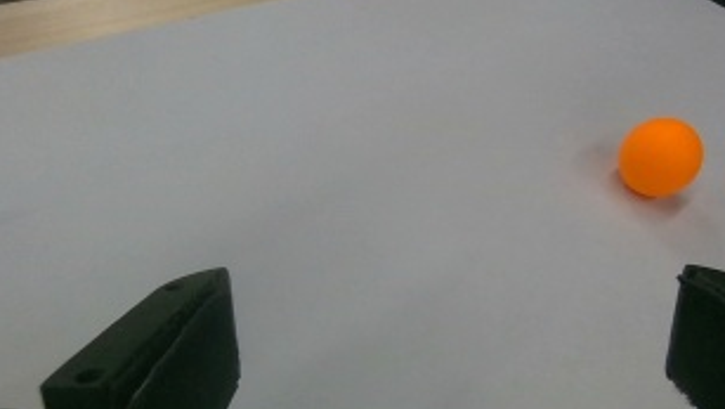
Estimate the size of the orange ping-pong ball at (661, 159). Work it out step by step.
Actual size ≈ 3.7 cm
Opposite edges: (661, 119), (661, 195)
Size in pixels = 195 − 119 = 76 px
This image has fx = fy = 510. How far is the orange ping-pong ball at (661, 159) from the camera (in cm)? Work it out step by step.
Depth = focal length × actual size ÷ size in pixels = 510 × 3.7 ÷ 76 = 24.8 cm
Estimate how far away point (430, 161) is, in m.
0.269
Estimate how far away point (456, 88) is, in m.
0.313
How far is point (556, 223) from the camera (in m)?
0.253
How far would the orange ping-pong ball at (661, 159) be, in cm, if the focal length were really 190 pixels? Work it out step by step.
Depth = focal length × actual size ÷ size in pixels = 190 × 3.7 ÷ 76 = 9.2 cm
